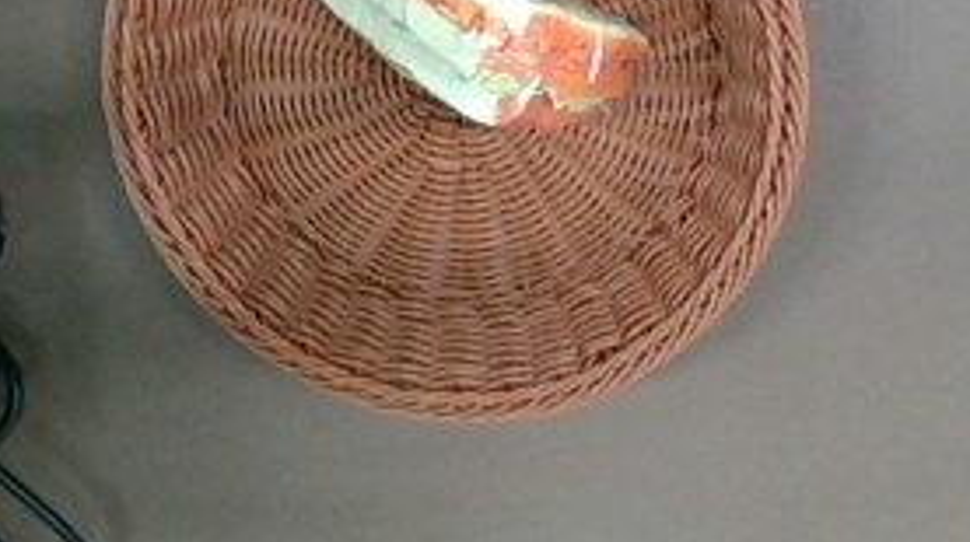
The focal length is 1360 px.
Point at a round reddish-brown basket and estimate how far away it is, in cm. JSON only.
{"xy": [253, 229], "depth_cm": 61.1}
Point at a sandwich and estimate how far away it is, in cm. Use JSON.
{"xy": [467, 8], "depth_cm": 51.3}
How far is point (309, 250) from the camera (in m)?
0.62
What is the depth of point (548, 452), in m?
0.66
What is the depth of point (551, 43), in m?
0.51
